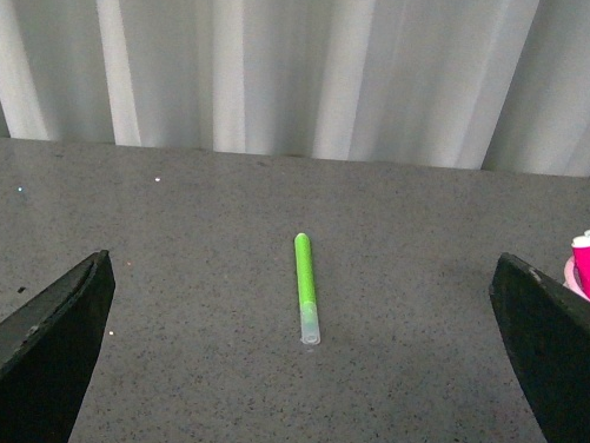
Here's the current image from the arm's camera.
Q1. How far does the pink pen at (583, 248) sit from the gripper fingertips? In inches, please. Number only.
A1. 13.0

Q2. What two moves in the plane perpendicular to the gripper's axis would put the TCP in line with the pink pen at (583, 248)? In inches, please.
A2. right 9.0; down 5.7

